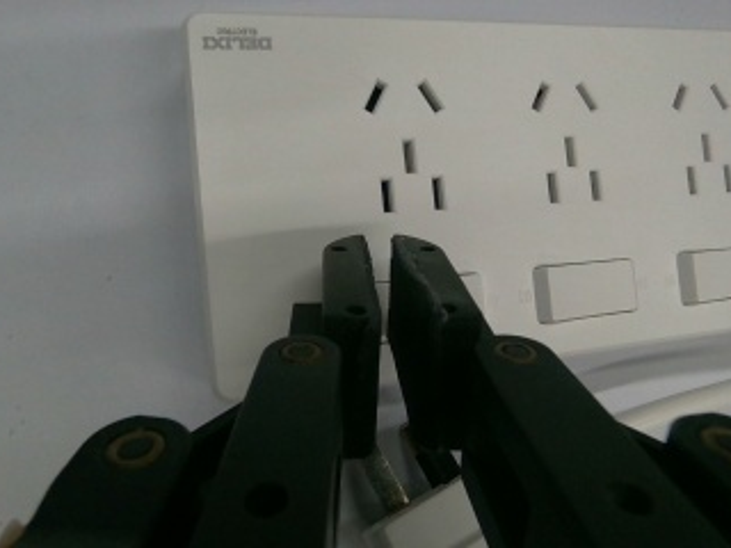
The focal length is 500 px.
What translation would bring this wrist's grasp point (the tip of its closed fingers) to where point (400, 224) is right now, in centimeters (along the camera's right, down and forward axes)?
(0.3, -1.3, 0.3)

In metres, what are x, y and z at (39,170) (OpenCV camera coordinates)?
(-0.079, -0.025, 0.117)

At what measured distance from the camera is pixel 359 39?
115 mm

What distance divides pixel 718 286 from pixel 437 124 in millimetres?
89

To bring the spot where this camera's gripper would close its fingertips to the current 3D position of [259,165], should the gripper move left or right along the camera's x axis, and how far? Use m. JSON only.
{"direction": "left", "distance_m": 0.028}

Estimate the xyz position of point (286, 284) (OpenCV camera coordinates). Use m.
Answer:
(-0.017, 0.002, 0.107)

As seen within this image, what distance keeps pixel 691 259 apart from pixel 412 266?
0.300ft

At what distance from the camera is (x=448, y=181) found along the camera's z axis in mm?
119

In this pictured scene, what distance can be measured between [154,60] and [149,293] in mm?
60

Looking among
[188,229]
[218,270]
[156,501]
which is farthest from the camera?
[188,229]

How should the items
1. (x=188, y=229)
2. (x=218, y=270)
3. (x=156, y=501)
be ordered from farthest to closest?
1. (x=188, y=229)
2. (x=218, y=270)
3. (x=156, y=501)

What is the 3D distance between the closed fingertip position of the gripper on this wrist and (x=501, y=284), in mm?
29

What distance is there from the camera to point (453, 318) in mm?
74

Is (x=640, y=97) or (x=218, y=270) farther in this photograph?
(x=640, y=97)

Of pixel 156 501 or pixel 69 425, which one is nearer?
pixel 156 501

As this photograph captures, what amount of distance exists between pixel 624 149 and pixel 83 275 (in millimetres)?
142

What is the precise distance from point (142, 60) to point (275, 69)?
4.1 cm

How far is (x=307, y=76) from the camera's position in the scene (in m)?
0.111

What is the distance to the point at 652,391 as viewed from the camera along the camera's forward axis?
161mm

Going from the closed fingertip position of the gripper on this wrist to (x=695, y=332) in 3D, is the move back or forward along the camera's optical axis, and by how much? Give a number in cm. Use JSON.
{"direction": "forward", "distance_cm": 2.5}

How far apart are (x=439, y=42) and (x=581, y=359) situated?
0.101 meters

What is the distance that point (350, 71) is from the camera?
0.114m

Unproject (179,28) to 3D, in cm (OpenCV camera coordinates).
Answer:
(-4.9, -6.5, 12.8)

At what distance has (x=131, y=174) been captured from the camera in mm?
122

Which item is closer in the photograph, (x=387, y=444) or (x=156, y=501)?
(x=156, y=501)

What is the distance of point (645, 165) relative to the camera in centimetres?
13.4

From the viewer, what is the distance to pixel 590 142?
5.12 inches
